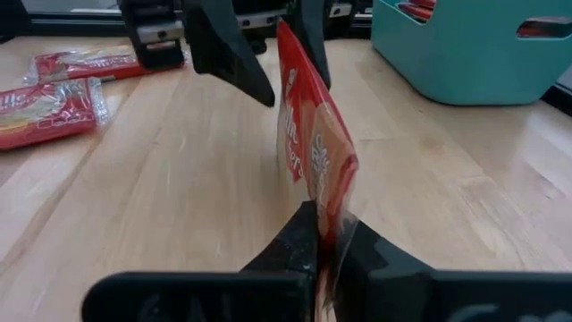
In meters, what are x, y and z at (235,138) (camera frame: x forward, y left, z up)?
(0.264, 0.048, 0.022)

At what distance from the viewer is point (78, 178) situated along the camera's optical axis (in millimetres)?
215

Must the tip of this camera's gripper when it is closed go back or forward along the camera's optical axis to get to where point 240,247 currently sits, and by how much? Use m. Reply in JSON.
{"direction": "forward", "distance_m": 0.067}

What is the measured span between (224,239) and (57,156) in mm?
167

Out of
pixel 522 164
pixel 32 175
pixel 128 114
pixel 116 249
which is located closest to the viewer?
pixel 116 249

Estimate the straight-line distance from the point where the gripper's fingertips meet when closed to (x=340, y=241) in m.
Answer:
0.034

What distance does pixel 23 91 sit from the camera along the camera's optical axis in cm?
28.4

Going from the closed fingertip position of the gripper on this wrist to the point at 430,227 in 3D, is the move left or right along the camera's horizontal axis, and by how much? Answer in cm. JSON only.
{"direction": "right", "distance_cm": 8.6}

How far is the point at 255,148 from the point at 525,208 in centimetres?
21.4

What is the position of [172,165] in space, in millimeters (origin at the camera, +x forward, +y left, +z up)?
(232, 93, -2)

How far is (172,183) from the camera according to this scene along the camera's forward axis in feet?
0.708

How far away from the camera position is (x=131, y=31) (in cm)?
19.0

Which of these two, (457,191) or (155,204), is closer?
(155,204)

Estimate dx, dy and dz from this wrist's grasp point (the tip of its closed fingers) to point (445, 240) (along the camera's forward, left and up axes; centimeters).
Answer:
(7.7, -9.2, -3.2)

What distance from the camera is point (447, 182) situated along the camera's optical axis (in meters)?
0.230

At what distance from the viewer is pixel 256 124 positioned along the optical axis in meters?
0.282

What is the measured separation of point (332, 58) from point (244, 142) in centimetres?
24.4

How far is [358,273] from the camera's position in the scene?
0.062 metres

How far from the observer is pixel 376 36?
0.420m

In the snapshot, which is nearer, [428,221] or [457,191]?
[428,221]

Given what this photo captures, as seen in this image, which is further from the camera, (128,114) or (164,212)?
(128,114)

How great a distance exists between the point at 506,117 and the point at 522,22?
102 millimetres

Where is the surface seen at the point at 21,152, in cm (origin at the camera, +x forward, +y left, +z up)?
(23.5, 21.9, 0.8)

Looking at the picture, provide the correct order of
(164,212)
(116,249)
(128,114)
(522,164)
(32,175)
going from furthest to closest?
1. (128,114)
2. (522,164)
3. (32,175)
4. (164,212)
5. (116,249)

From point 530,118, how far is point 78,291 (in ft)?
1.408

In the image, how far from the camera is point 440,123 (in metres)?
0.298

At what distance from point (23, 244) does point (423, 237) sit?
0.247m
